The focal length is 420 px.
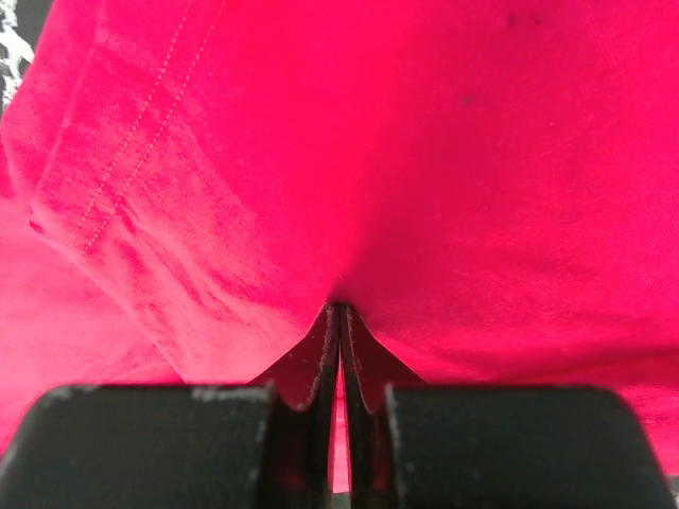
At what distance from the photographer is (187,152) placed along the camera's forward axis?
0.420ft

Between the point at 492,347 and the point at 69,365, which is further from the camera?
the point at 69,365

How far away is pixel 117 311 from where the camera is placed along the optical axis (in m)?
0.184

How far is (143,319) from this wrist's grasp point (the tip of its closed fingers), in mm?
84

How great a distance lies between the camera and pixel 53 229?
0.488 feet

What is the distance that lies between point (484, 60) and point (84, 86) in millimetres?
113

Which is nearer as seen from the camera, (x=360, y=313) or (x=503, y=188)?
(x=503, y=188)

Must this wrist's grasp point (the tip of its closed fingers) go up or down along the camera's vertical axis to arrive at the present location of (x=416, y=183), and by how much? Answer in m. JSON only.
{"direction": "up", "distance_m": 0.040}

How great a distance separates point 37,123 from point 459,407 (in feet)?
0.516

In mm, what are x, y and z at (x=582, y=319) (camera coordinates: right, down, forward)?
(71, 18, 122)

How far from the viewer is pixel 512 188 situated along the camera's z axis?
109mm

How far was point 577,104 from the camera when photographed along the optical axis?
9.5 cm

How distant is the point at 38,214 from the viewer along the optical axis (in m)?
0.147

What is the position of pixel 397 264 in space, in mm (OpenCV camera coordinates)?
(17, 2, 129)

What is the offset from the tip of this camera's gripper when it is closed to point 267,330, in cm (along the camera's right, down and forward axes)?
(-2.7, 0.7, 0.7)

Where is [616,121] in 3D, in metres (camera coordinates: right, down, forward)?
(0.063, -0.032, 0.094)

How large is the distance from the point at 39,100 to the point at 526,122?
14.4cm

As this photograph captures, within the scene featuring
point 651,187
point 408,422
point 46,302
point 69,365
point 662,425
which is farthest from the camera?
point 69,365

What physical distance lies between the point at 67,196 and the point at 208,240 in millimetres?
52

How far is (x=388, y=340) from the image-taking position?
0.146m

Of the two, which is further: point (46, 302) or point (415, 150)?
point (46, 302)

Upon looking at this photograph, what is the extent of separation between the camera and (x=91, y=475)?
0.098ft

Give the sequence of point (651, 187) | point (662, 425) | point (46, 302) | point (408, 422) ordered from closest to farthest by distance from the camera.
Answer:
point (408, 422) → point (651, 187) → point (662, 425) → point (46, 302)

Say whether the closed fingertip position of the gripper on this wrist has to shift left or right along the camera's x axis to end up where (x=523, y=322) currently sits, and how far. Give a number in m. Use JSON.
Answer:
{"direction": "right", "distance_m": 0.057}

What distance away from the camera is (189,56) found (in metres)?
0.112

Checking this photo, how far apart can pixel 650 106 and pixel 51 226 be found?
184mm
